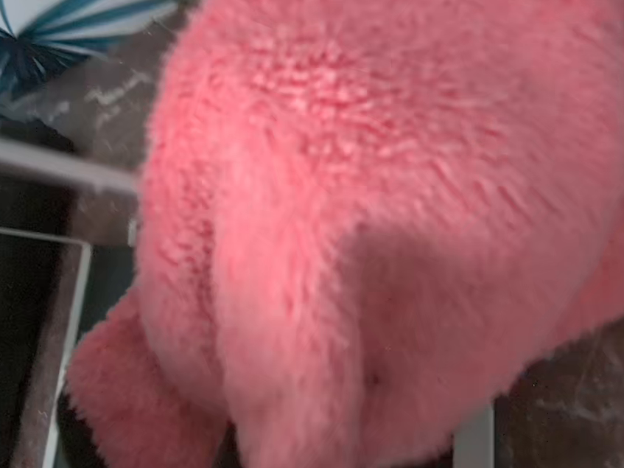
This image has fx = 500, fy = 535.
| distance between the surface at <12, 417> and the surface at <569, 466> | 40.2 cm |
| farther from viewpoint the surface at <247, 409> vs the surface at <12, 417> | the surface at <12, 417> |
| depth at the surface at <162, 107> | 8.2 cm |
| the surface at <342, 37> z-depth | 7.3 cm |
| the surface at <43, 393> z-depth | 39.5 cm |
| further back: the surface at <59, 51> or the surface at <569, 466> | the surface at <59, 51> |
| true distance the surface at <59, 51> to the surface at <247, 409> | 51.1 cm |
